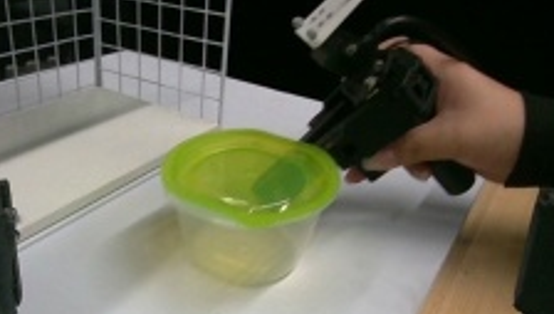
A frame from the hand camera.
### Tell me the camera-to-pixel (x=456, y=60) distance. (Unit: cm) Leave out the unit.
37.2

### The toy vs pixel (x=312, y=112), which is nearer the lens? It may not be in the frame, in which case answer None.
None

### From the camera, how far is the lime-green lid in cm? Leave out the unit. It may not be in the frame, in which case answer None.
34.9

